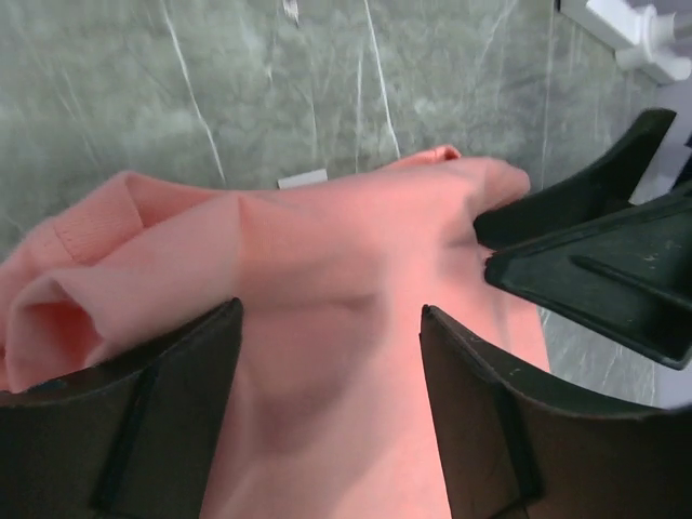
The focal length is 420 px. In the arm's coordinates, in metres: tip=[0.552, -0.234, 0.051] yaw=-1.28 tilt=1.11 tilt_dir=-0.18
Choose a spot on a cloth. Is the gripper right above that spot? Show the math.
Cloth: at (332, 265)
Where the gripper would land: (297, 309)
Gap right in the picture ~ 0.011 m
Gap up in the picture ~ 0.017 m
Picture right, in the arm's axes = (cos(yaw), sin(yaw)) = (cos(-1.28), sin(-1.28)) = (0.287, -0.958)
Picture up, in the arm's axes = (-sin(yaw), cos(yaw)) = (0.958, 0.287)
Move = gap right * picture right + gap up * picture up = 0.011 * (0.287, -0.958) + 0.017 * (0.958, 0.287) = (0.019, -0.006) m
Target = tip + move = (0.552, -0.234) + (0.019, -0.006) = (0.571, -0.240) m
Distance to move = sqrt(0.019**2 + (-0.006)**2) = 0.01992 m
Lined up (within 0.02 m)? 0.01992 < 0.02, so yes
